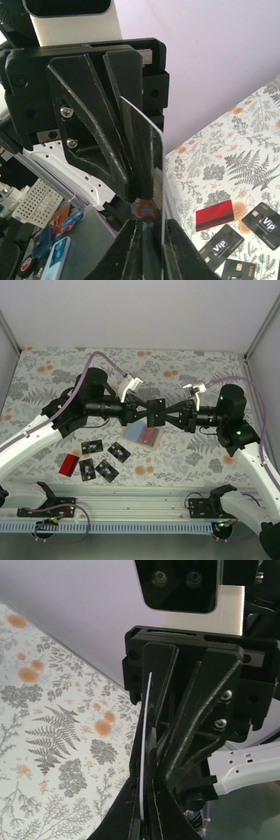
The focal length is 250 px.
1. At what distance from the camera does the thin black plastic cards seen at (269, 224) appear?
0.421 meters or so.
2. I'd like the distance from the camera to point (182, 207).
That's 0.590 meters.
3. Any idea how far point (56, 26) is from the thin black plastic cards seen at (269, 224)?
I get 0.443 meters.
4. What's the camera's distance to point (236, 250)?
About 0.425 meters from the camera.
